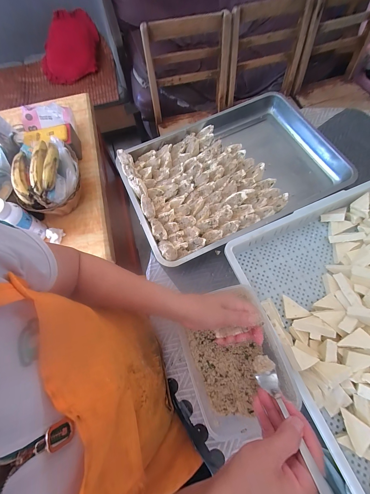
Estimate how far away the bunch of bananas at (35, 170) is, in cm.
62.0
